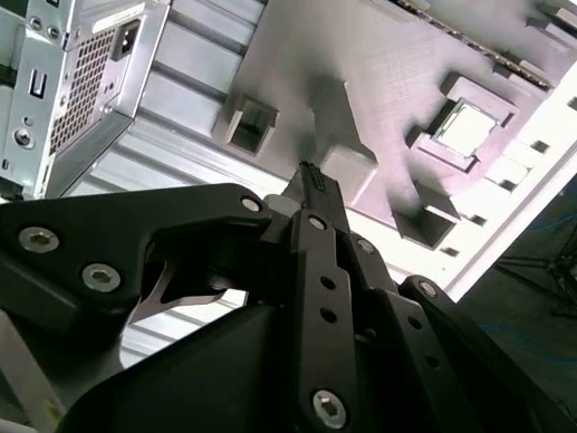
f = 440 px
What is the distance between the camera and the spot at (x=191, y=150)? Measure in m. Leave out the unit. 0.374
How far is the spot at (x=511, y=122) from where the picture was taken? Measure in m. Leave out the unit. 0.341
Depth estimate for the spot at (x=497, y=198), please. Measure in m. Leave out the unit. 0.394
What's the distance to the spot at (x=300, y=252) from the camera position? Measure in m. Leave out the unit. 0.104
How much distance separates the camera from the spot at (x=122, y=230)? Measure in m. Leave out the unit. 0.087
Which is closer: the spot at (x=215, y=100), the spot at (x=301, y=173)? spot at (x=301, y=173)
